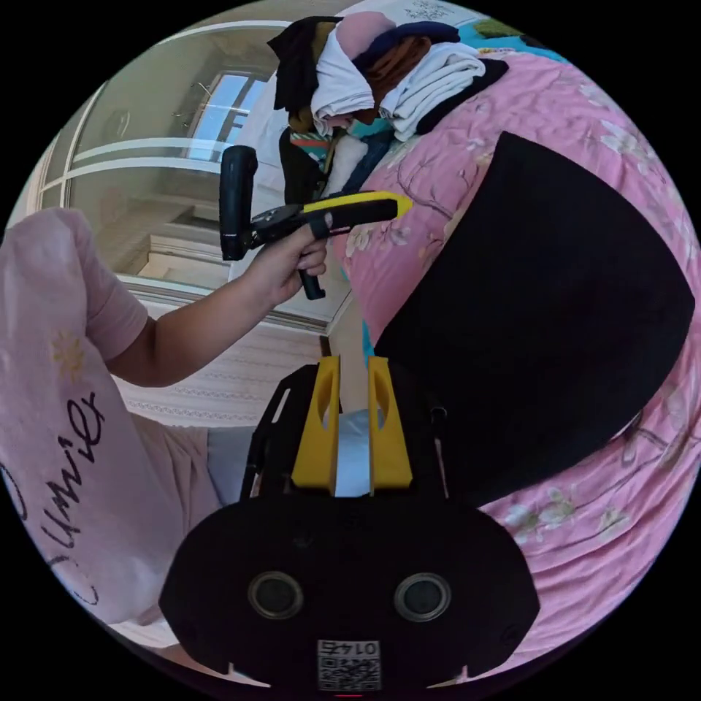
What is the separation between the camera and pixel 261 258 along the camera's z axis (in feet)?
0.635

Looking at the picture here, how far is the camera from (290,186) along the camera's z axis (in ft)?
1.764
